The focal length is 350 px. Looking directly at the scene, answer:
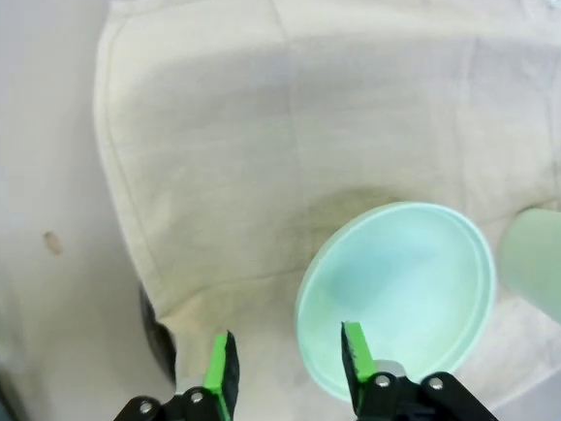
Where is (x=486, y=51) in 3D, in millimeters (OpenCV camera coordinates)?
(141, -108, 193)

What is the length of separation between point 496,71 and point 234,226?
203mm

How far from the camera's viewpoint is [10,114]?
6.15 inches

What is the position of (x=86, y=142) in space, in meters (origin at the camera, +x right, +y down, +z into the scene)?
(-0.106, -0.038, 0.171)

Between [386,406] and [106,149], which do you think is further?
[106,149]

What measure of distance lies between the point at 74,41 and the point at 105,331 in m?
0.176

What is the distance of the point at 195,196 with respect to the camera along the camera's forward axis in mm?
181

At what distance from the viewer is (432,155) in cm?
20.0

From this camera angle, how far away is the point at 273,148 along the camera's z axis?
18.8cm

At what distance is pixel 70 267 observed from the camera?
0.181 metres

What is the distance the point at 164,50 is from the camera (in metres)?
0.170

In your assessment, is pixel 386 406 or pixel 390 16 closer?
pixel 386 406

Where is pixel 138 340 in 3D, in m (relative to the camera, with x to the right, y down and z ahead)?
(-0.090, 0.082, 0.199)

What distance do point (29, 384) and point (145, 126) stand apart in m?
0.201

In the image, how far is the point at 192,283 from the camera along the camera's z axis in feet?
0.619

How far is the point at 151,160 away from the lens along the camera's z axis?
0.561 ft

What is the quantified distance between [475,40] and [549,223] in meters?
0.128

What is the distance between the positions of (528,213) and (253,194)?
187 millimetres

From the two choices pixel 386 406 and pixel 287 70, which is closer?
pixel 386 406

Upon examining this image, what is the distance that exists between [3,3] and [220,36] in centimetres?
14.6

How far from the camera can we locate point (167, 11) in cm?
16.9
